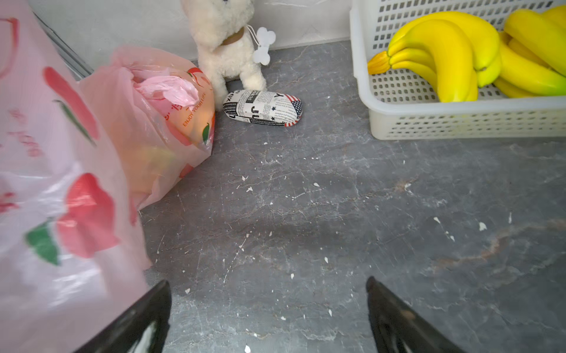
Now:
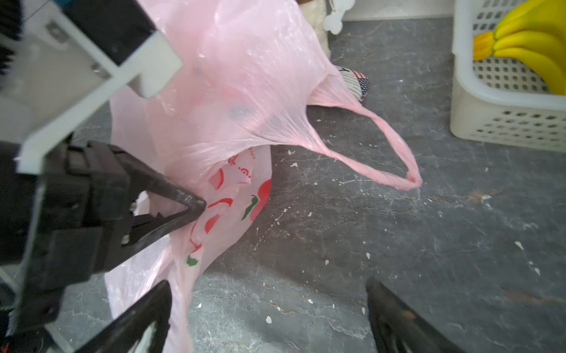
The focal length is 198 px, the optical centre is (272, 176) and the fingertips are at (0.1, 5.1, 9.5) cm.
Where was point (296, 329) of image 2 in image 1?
[274, 351]
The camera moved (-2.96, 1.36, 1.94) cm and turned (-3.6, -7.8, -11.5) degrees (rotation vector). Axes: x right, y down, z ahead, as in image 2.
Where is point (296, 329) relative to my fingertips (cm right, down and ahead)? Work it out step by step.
Match in image 1: (274, 351)
Lens distortion: small, but non-square pixels can throw off triangulation
Depth by eye ≈ 22.9 cm
Right of the camera ≈ 2.8 cm
Down from the camera ≈ 16.6 cm
Offset = (right, down, depth) − fingertips = (2.8, 16.6, 22.9) − (0.1, 5.1, 9.5) = (2.7, 11.5, 13.4) cm
Is that point where the fingertips would close? no
